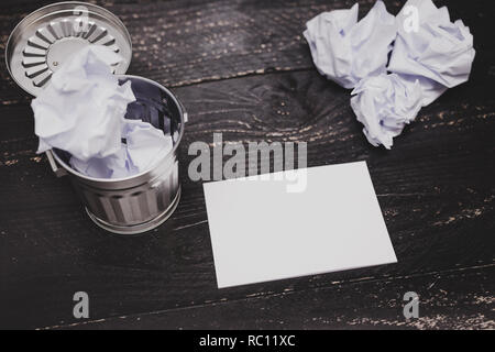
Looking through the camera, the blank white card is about 49 centimeters away.
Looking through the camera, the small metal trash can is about 47 centimeters away.
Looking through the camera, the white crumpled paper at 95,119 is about 43 centimeters away.
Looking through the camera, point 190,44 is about 54 centimeters away.
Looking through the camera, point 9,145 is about 50 centimeters away.
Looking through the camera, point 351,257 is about 48 centimeters away.
